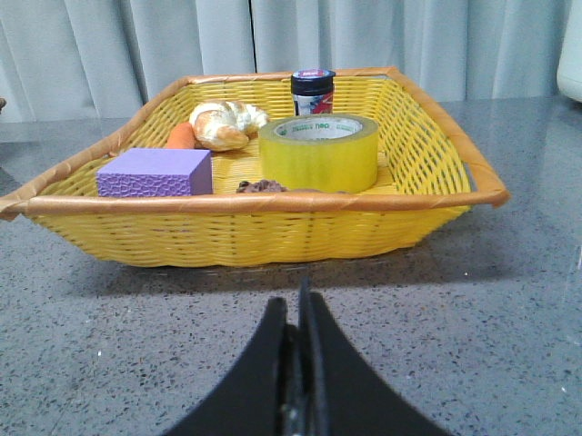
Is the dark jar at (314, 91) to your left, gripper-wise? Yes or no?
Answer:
No
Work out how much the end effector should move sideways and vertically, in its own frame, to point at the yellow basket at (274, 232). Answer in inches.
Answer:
Left: 0.5 in; down: 1.4 in
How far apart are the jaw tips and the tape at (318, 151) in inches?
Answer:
Around 10.3 in
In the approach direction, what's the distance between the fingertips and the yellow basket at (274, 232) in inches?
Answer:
Around 5.7 in
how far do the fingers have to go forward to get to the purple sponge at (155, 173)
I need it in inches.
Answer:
Around 6.7 in
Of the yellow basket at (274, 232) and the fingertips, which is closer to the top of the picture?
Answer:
The yellow basket at (274, 232)
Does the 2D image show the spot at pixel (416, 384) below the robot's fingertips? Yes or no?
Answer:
Yes
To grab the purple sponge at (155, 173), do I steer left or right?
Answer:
Left
